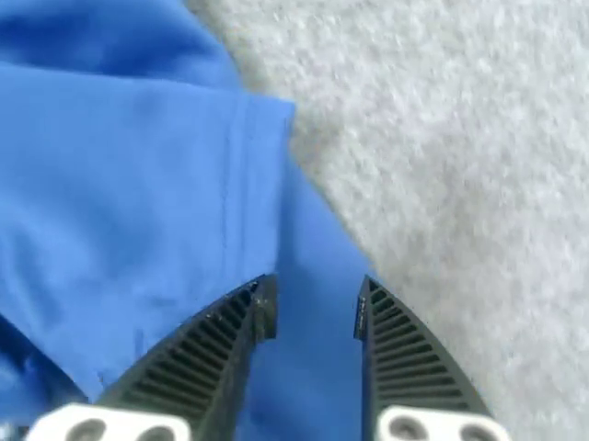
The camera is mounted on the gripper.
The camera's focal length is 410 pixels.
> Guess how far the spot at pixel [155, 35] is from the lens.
approx. 12.5cm
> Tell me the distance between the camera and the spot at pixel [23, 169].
approx. 12.3cm
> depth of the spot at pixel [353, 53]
approx. 15.6cm
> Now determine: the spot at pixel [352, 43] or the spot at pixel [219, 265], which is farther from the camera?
the spot at pixel [352, 43]
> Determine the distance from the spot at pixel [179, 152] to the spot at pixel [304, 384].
approx. 9.2cm
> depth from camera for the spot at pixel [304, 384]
approx. 15.1cm
